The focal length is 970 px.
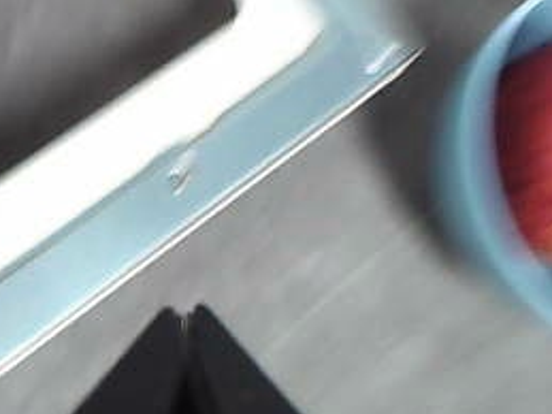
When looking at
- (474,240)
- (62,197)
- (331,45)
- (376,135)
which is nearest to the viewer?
(62,197)

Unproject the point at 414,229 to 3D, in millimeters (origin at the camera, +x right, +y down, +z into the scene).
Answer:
(49, 8, 354)

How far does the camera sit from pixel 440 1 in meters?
0.373

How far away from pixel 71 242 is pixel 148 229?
0.022 metres

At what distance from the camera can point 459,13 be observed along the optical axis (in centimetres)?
37.5

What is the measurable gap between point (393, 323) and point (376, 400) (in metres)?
0.026

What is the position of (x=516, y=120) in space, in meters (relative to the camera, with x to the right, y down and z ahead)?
(0.078, -0.029, 0.324)

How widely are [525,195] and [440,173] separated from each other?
0.041m

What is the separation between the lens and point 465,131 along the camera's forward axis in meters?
0.313

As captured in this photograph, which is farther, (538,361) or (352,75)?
(538,361)

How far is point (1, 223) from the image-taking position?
25.6 centimetres

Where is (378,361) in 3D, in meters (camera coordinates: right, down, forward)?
(0.034, 0.052, 0.342)

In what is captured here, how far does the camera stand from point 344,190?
34.6 cm

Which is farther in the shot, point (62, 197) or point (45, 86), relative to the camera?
point (45, 86)

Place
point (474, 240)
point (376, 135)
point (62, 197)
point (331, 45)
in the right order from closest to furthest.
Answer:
1. point (62, 197)
2. point (331, 45)
3. point (474, 240)
4. point (376, 135)

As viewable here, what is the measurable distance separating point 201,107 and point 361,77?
0.053 meters

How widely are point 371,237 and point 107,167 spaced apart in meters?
0.114

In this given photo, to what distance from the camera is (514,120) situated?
32.4 cm

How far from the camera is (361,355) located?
340 mm

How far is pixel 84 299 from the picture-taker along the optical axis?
0.857 ft

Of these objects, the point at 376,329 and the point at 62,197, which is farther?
the point at 376,329

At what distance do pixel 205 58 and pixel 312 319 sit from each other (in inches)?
3.95

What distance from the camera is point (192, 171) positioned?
0.278 meters
